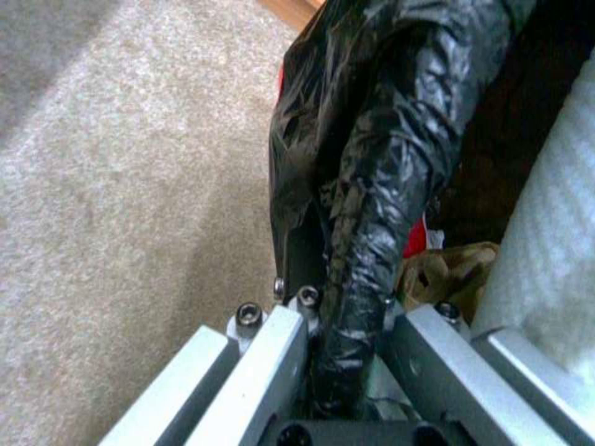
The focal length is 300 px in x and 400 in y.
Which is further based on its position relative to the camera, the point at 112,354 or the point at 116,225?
the point at 116,225

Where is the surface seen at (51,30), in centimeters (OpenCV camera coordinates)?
(-31.7, -18.5, 38.6)

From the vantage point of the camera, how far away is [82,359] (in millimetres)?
281

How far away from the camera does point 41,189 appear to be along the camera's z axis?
317mm

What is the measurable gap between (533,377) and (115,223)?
37.5 cm

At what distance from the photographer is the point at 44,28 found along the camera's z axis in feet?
1.26

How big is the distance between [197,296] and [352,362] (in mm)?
301

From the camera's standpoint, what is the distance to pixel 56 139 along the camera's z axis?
34.2 cm

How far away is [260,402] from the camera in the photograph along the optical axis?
0.220 ft

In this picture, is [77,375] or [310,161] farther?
[77,375]

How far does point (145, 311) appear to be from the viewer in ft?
1.05

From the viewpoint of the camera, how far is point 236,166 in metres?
0.45

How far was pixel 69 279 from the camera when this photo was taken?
299 millimetres

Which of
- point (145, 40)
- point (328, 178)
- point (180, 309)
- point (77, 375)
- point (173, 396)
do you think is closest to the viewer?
point (173, 396)

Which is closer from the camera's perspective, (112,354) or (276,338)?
(276,338)

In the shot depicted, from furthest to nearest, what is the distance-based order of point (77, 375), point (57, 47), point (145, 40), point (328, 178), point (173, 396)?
1. point (145, 40)
2. point (57, 47)
3. point (77, 375)
4. point (328, 178)
5. point (173, 396)

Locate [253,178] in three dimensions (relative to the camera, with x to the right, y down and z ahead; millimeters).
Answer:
(-66, -49, 454)

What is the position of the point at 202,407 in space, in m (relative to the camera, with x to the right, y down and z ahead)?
(-0.023, 0.033, 0.072)

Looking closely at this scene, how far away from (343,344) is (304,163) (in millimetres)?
51

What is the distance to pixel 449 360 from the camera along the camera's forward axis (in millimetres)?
74

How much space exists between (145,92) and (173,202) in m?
0.14

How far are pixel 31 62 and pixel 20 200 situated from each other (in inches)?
5.65

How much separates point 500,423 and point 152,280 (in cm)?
34.2
